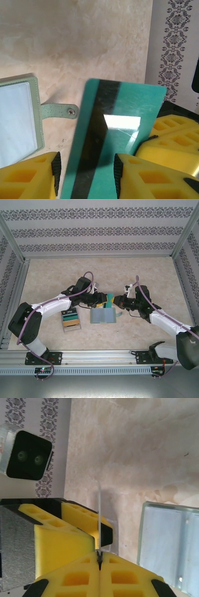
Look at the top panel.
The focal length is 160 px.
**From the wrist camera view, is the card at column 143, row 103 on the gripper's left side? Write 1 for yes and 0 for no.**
0

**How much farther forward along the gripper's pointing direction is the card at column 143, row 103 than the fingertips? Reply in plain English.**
Only counting the approach direction, the card at column 143, row 103 is forward of the fingertip plane by 1.0 cm.

